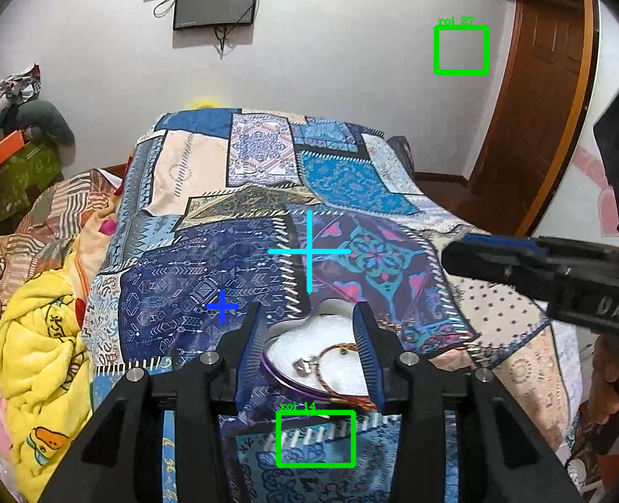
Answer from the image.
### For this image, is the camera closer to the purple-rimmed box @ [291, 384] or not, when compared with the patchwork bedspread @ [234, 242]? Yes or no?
Yes.

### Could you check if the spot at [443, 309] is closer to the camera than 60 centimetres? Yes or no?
Yes.

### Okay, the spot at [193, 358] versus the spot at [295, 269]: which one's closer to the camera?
The spot at [193, 358].

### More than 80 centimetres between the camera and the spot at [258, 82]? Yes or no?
Yes.

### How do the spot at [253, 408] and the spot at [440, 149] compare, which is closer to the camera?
The spot at [253, 408].

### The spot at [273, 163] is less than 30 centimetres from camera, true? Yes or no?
No.

